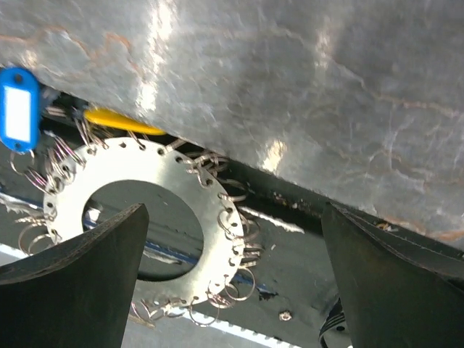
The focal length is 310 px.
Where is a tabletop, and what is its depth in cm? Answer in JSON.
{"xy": [367, 87], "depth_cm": 15.3}
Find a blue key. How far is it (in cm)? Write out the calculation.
Position in the image: (17, 109)
Edges: (17, 66), (20, 152)
Span in pixels = √((20 - 17)² + (152 - 66)²) = 86 px
Physical span ≈ 4.9 cm
Distance from the camera = focal length · physical span / span in pixels = 310 · 4.9 / 86 = 17.7 cm
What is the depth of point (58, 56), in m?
0.166
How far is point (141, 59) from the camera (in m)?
0.161
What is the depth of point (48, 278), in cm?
7.2
